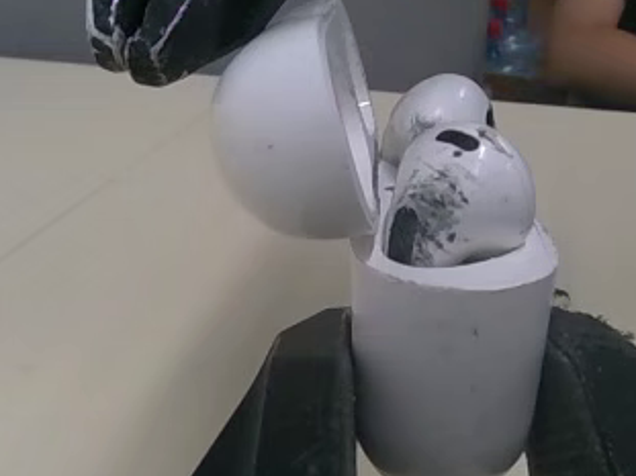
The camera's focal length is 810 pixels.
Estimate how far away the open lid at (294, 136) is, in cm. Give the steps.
Real size ≈ 2.0 cm
Edge pixels: (271, 26), (316, 238)
Size in the image = √((316 − 271)² + (238 − 26)²) = 217 px
Depth = focal length × real size ÷ size in the image = 810 × 2.0 ÷ 217 = 7.5 cm
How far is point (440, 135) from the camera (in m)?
0.079
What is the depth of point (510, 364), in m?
0.076
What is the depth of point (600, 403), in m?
0.070
